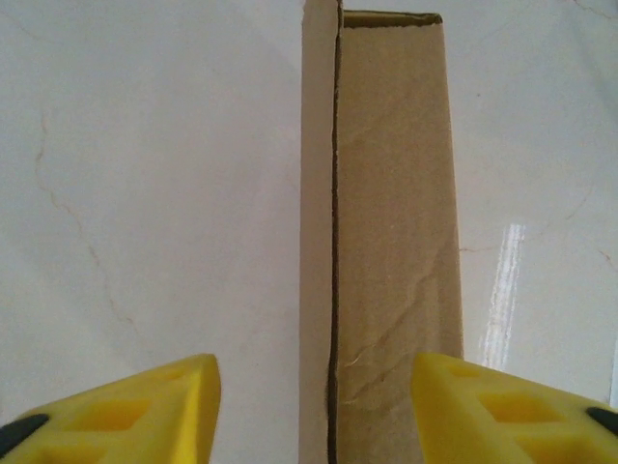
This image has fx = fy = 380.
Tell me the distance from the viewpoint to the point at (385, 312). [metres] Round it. Approximately 0.13 metres.
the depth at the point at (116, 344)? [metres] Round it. Looks like 0.28 metres.
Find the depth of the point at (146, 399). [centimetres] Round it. Maybe 7 centimetres.
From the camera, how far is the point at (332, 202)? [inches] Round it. 5 inches.
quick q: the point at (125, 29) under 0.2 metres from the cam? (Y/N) N
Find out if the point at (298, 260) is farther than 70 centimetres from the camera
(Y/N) N
